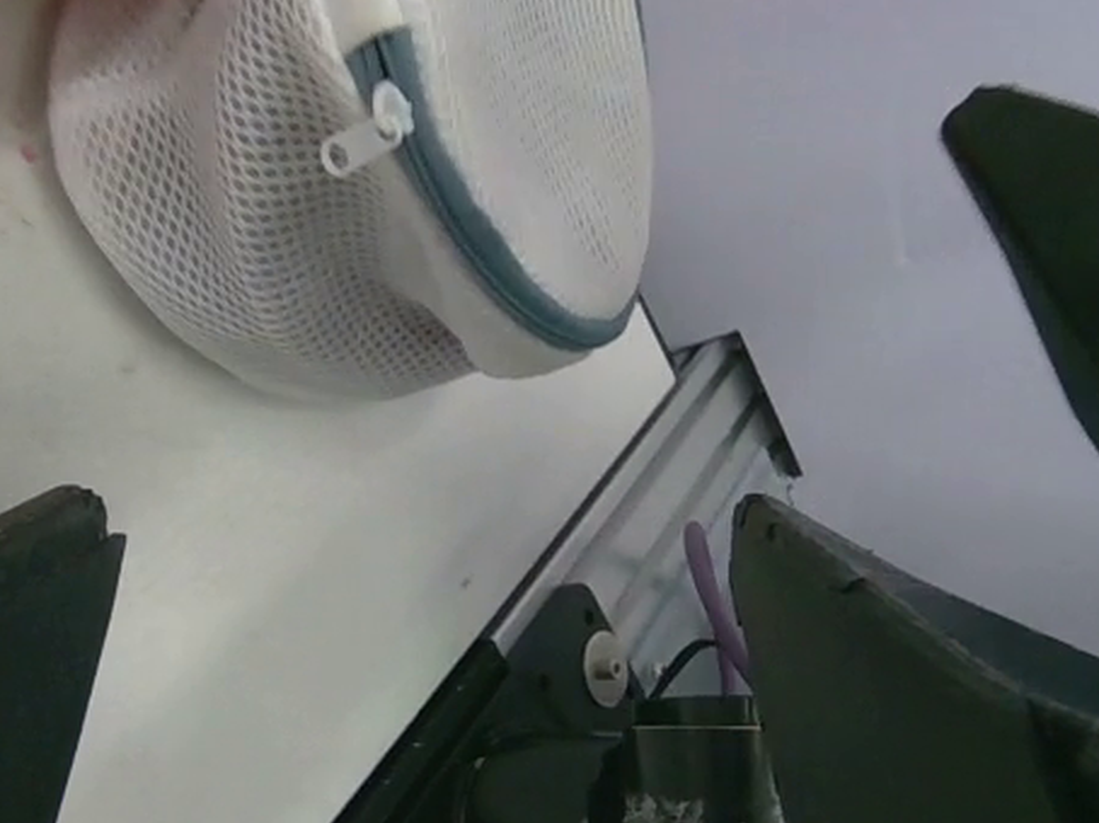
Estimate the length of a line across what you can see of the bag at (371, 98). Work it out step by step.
Actual size ≈ 17.2 cm
Edges: (52, 98), (647, 98)
Apparent size = 647 - 52 = 595 px
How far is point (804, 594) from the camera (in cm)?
11.5
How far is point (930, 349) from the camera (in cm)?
52.3
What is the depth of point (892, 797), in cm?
9.1
